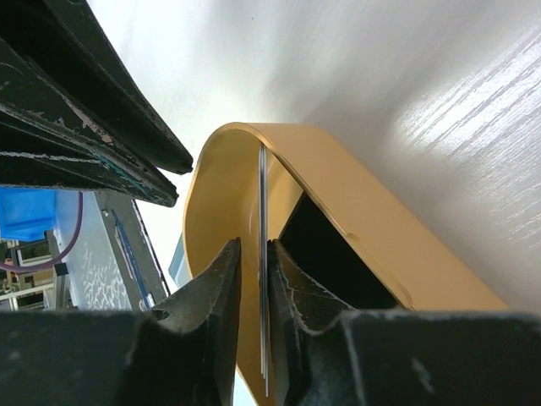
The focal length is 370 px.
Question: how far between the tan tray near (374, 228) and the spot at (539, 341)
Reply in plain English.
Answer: approx 8.0 cm

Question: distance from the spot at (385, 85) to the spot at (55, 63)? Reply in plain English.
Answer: roughly 11.7 cm

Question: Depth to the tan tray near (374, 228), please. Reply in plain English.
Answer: The tan tray near (374, 228) sits about 11.3 cm away.

